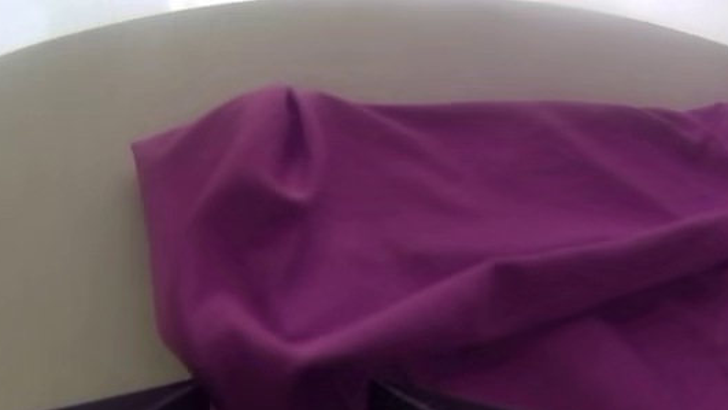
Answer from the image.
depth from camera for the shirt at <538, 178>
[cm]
approx. 20.9 cm
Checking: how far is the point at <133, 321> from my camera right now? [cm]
approx. 14.7 cm
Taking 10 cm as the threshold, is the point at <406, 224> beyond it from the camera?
yes
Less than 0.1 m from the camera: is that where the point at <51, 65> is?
no
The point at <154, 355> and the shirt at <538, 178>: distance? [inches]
approx. 7.0 in
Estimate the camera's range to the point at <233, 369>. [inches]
approx. 4.3 in
